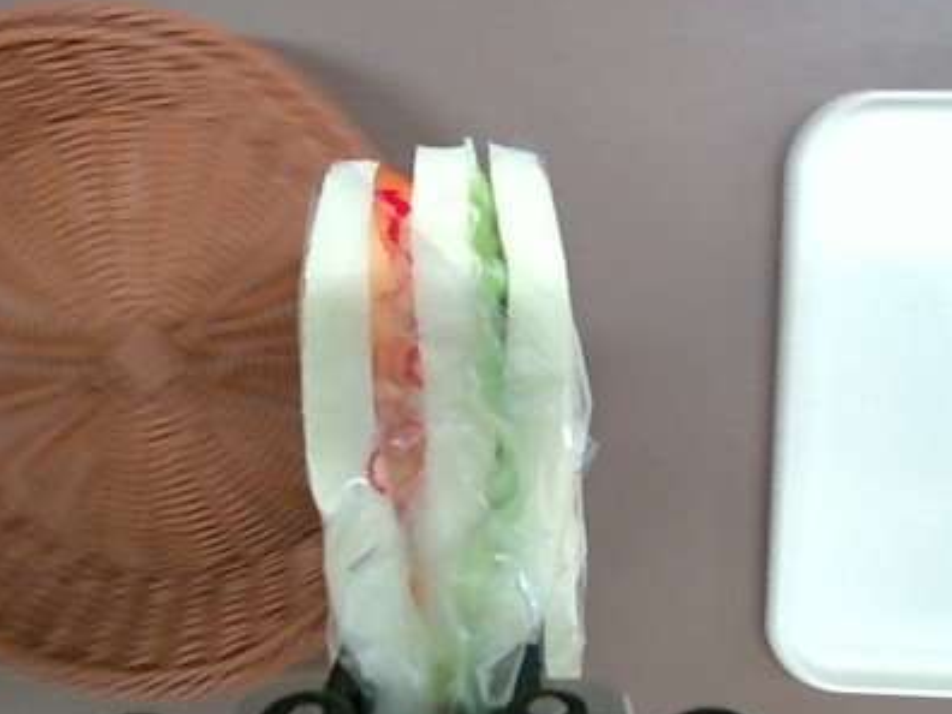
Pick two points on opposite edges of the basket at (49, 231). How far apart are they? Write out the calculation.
Real size ~ 28.3 cm
Edge pixels: (33, 673), (99, 3)
Size in pixels = sqrt((99 - 33)**2 + (673 - 3)**2) = 673 px
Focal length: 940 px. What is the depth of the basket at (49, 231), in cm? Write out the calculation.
Distance from the camera = focal length * real size / size in pixels = 940 * 28.3 / 673 = 39.5 cm
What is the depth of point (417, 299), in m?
0.148
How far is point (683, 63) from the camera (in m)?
0.389
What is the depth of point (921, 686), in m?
0.425
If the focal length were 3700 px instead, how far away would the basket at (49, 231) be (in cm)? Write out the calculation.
Distance from the camera = focal length * real size / size in pixels = 3700 * 28.3 / 673 = 155.6 cm
